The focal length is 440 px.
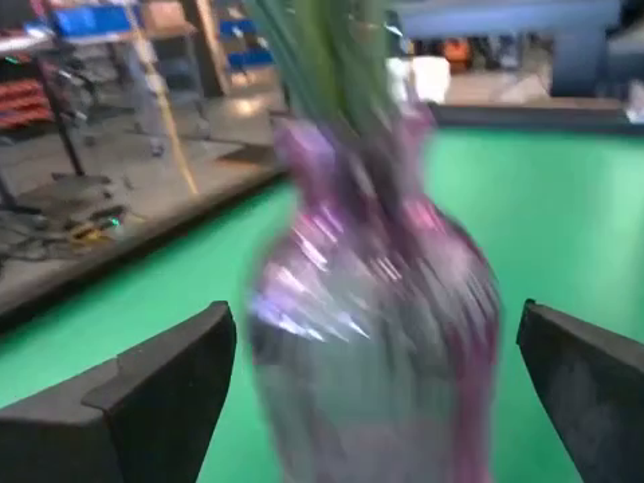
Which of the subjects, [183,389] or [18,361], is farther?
[18,361]

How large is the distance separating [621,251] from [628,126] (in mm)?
254

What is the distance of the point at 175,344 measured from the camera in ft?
0.267

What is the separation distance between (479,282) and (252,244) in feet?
0.835

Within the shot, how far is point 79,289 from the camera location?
29.7 centimetres

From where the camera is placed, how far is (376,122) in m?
0.082

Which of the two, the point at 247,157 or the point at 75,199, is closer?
the point at 75,199

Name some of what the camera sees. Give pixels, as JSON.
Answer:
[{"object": "clear glass vase", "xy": [372, 322]}]

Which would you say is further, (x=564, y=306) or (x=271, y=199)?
(x=271, y=199)

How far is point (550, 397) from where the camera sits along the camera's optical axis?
0.091 m

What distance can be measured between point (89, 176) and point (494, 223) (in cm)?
329.6

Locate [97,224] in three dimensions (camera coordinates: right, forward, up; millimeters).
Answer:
(-1291, 2553, 96)

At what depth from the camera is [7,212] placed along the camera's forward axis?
2.824m

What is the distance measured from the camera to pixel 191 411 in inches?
3.24

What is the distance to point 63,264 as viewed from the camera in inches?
11.84

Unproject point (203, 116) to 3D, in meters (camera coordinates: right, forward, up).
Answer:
(-1.101, 4.105, 1.168)

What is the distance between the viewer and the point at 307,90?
0.268 ft

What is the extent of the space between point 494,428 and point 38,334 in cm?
25.4
